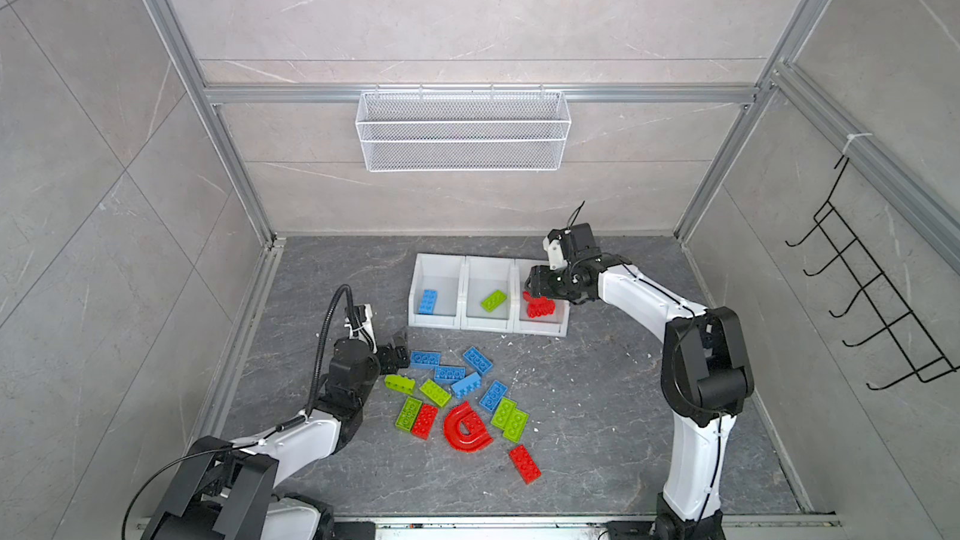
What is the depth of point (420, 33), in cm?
85.0
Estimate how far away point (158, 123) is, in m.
0.820
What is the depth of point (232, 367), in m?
1.003
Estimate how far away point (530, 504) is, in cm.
79.8
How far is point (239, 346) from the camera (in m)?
1.044
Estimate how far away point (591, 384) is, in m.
0.953
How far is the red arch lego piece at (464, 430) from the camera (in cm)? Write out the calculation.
True size ≈ 9.9 cm
Edges: (449, 408), (478, 451)
Size in pixels = √((478 - 449)² + (451 - 408)²) = 52 px
Focal length ≈ 440 px
Depth = focal length × true size / size in pixels = 440 × 9.9 / 52 = 83.8 cm
